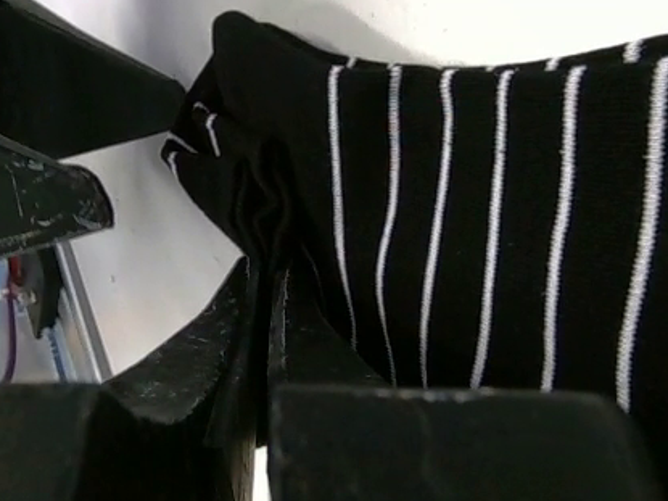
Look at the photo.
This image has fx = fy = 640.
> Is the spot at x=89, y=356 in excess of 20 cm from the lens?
yep
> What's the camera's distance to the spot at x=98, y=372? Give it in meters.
The depth is 0.318 m.
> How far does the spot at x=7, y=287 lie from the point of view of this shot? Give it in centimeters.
Close to 47.2 cm.
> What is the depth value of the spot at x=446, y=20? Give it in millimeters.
The spot at x=446, y=20 sits about 105 mm away.
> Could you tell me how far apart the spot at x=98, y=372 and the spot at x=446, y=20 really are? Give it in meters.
It's about 0.273 m.
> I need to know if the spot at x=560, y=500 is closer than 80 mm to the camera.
yep
